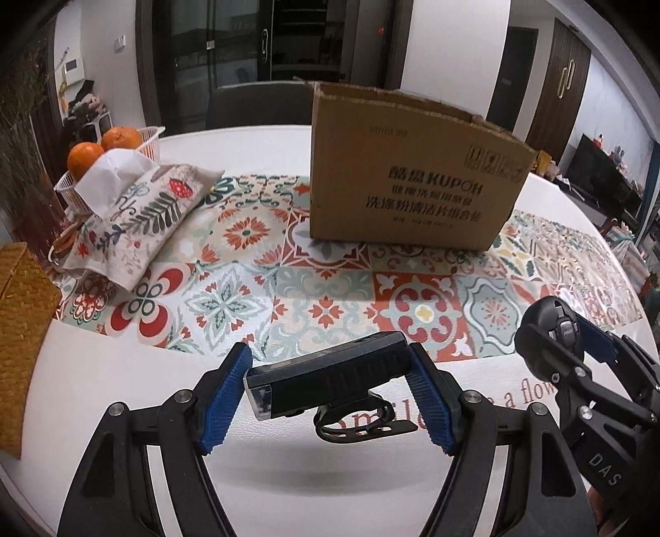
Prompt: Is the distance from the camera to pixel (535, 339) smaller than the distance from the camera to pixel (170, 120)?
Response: Yes.

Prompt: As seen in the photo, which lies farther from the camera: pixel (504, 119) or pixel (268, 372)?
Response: Pixel (504, 119).

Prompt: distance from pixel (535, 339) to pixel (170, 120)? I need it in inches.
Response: ~76.4 inches.

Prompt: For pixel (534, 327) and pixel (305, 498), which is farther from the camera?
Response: Pixel (305, 498).

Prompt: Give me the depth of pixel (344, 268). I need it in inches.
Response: ~9.9 inches.

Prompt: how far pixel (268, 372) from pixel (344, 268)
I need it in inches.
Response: ~6.7 inches.

